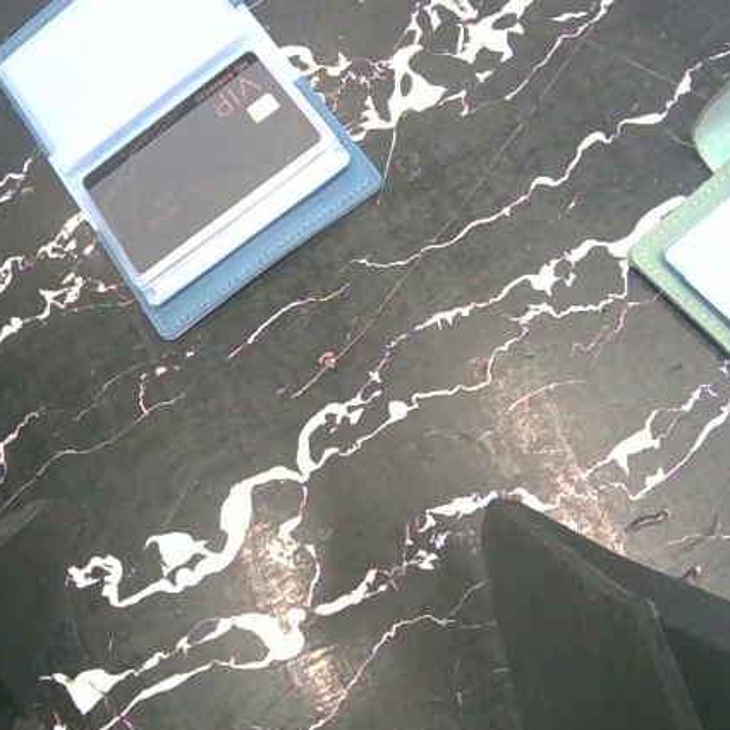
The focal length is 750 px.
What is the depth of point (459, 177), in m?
0.275
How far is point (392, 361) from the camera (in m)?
0.271
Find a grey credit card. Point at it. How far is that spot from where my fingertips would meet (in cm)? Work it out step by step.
Where the fingertips would meet: at (275, 515), depth ≈ 14.9 cm
Grey credit card: at (236, 133), depth ≈ 28.5 cm
Forward = object depth - fingertip depth = 28.5 - 14.9 = 13.6 cm
Right of the fingertips ≈ -1.7 cm
Down from the fingertips ≈ -12.9 cm
Distance = sqrt(forward^2 + right^2 + down^2) = sqrt(13.6^2 + (-1.7)^2 + (-12.9)^2) = 18.8 cm
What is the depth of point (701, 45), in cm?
26.2
